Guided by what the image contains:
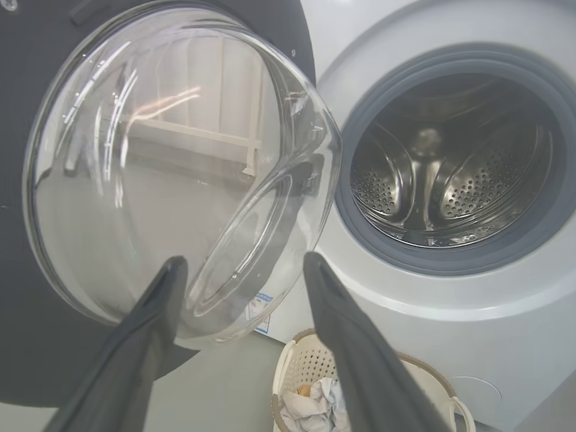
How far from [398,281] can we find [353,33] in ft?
1.286

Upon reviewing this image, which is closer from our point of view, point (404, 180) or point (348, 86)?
point (348, 86)

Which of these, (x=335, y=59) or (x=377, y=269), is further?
(x=377, y=269)

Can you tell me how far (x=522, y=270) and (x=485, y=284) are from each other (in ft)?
0.170

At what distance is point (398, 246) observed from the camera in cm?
52.4

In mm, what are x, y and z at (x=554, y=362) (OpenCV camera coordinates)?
(411, 226, 491)

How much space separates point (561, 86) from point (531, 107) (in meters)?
0.035

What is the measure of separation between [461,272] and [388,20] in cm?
38.1

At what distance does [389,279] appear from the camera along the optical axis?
0.540 metres

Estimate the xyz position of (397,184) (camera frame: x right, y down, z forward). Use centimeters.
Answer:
(26.7, -7.7, 76.4)

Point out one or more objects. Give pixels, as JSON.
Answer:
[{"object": "bowl window", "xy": [140, 179]}]

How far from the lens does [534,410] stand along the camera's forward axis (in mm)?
540

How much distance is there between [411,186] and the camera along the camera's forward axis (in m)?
0.761

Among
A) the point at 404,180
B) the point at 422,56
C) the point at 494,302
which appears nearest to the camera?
the point at 422,56

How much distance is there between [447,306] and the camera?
1.721ft

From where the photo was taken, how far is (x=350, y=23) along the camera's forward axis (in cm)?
38.2

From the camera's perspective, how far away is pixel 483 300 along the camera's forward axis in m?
0.500

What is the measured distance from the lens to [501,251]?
464 millimetres
